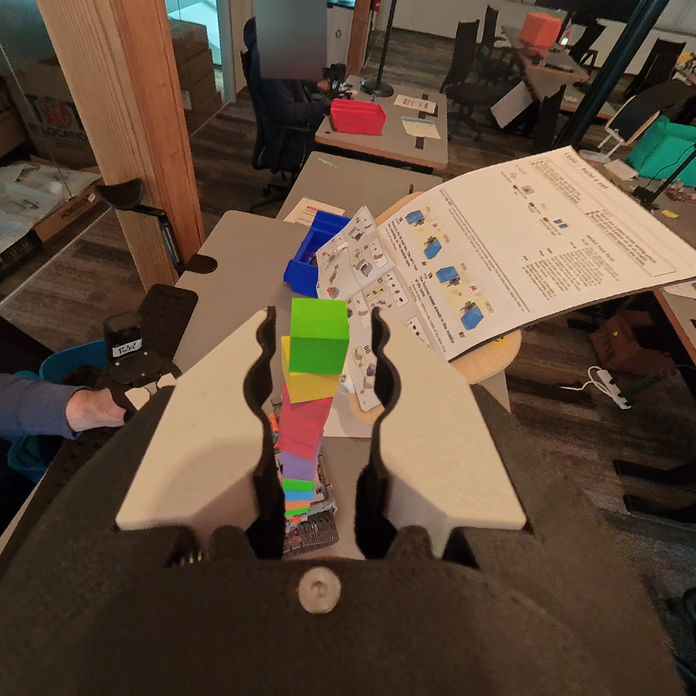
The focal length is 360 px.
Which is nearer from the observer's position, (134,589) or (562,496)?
(134,589)

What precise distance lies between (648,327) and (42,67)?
4103 mm

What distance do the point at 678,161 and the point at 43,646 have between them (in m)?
3.65

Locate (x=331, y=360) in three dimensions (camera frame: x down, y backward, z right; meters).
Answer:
(0.006, -0.159, -0.009)

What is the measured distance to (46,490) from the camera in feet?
1.55

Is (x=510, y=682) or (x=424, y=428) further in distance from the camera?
(x=424, y=428)

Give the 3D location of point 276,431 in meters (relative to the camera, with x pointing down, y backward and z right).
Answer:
(0.111, -0.469, -0.099)

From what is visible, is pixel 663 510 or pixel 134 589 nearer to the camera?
pixel 134 589

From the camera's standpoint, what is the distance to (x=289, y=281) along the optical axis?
805 mm

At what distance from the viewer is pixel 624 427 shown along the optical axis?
213.3cm

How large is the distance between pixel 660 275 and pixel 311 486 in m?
0.43

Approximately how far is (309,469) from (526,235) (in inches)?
15.81

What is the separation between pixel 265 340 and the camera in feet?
0.37

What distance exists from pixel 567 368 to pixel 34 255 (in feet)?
11.33

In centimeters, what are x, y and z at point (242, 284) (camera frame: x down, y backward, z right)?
(-14.9, -81.8, -25.5)

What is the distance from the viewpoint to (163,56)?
750 millimetres

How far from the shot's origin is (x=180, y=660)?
42 millimetres

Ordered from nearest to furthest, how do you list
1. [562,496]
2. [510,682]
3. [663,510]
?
[510,682] → [562,496] → [663,510]

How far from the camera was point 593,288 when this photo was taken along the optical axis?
0.41 meters

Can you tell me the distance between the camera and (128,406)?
446 mm

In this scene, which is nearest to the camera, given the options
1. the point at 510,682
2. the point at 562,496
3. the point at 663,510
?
the point at 510,682

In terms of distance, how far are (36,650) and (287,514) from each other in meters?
0.35

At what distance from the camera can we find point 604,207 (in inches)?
18.89
